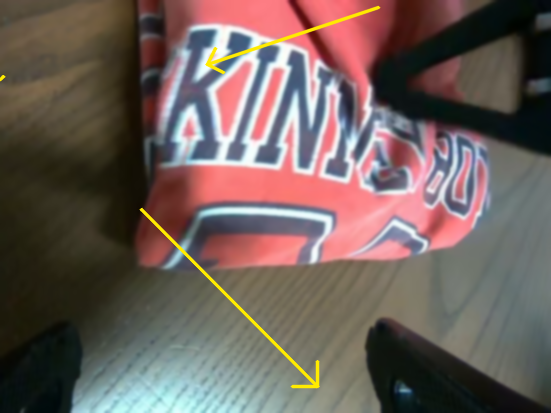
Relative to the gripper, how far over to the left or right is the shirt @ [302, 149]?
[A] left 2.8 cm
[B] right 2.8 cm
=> [B] right 2.8 cm
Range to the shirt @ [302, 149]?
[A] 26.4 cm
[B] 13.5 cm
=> [B] 13.5 cm
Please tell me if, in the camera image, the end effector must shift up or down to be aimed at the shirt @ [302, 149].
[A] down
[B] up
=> [B] up
